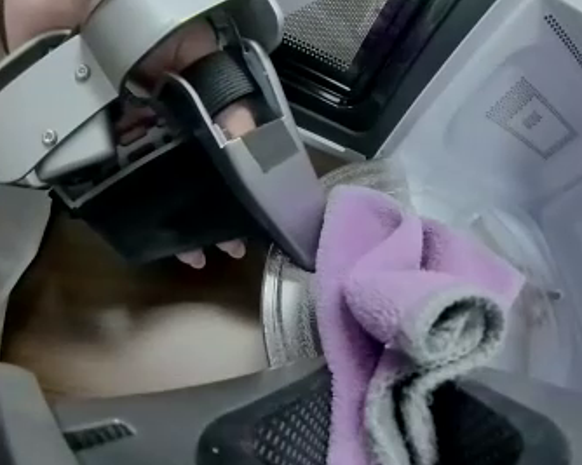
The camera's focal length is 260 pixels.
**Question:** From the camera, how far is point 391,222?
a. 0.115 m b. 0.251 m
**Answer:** a

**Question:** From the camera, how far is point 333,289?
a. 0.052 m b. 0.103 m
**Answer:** b

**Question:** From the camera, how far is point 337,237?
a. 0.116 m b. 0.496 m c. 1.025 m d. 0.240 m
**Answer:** a

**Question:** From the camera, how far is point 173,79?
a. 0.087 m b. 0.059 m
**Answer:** a

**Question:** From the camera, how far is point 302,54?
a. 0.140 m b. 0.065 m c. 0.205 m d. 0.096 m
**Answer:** c

